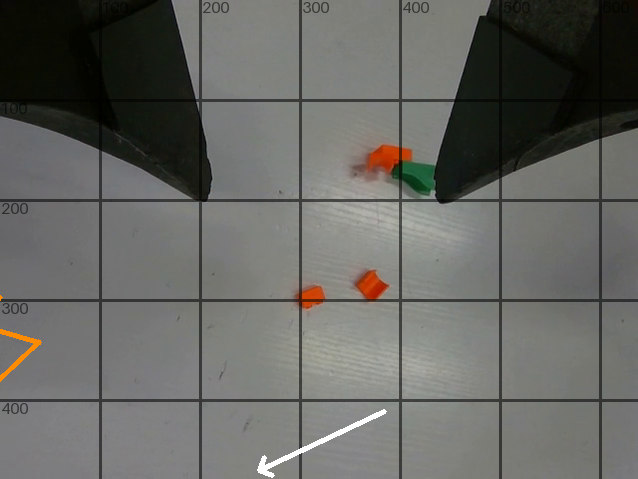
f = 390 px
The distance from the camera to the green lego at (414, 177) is 11.2in.
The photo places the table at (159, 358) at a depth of 9.2in.
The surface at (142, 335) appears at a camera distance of 9.2in.
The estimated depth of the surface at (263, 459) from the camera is 9.6in.
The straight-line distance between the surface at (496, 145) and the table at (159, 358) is 8.5in.
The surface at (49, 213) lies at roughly 9.0in from the camera.
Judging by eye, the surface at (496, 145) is 4.0in from the camera.
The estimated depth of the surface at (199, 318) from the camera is 9.6in.
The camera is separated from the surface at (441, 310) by 11.5in.
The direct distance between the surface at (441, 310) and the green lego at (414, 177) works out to 4.0in.
